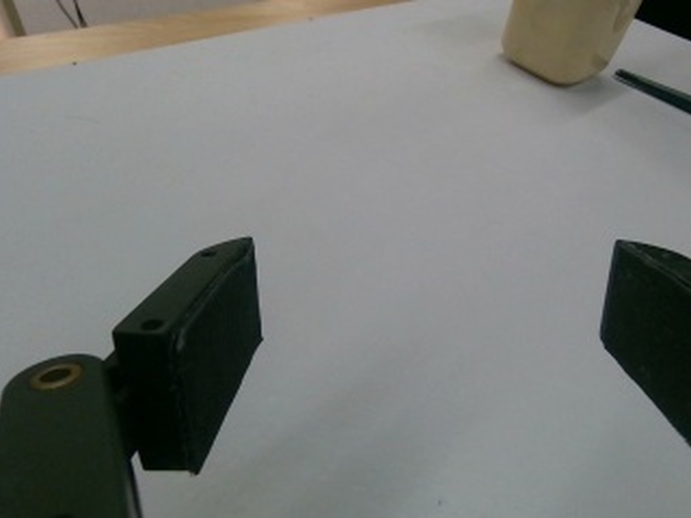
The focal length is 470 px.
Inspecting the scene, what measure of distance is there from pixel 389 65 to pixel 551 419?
30.4cm

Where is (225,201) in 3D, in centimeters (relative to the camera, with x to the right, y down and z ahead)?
(-6.0, -2.9, 24.5)

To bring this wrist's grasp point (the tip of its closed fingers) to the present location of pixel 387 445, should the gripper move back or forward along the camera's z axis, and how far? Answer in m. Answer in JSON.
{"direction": "forward", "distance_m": 0.052}

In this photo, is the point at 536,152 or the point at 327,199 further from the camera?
the point at 536,152

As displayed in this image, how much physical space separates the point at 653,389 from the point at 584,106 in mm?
351

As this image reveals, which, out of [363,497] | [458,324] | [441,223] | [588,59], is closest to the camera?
[363,497]

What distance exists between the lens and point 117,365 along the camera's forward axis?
72 mm

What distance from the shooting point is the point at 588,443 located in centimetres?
17.1

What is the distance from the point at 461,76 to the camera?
0.38m

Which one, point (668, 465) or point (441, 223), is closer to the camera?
point (668, 465)

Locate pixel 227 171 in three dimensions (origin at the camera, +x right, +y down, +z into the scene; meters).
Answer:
(-0.064, -0.048, 0.262)

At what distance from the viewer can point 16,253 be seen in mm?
208

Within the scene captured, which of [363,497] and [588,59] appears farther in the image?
[588,59]

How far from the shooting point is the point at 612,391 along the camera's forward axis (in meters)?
0.19

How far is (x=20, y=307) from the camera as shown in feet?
0.62

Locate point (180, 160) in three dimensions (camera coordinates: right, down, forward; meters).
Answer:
(-0.090, -0.054, 0.265)

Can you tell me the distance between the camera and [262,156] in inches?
10.85

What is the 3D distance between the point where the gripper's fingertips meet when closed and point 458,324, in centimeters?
10.1

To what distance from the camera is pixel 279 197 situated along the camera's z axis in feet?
0.83

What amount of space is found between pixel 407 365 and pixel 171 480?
0.09 metres

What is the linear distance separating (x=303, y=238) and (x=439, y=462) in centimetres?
12.0

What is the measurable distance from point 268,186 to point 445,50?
0.824 feet

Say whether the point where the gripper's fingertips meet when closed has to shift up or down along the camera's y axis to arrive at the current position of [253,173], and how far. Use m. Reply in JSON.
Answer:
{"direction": "up", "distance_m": 0.055}

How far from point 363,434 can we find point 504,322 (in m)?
0.09

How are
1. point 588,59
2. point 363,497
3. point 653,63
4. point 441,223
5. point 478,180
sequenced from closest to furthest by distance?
point 363,497 < point 441,223 < point 478,180 < point 588,59 < point 653,63

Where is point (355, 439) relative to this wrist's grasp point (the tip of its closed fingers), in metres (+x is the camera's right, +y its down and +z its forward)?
(-0.015, 0.056, 0.053)

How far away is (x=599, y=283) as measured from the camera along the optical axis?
0.23 meters
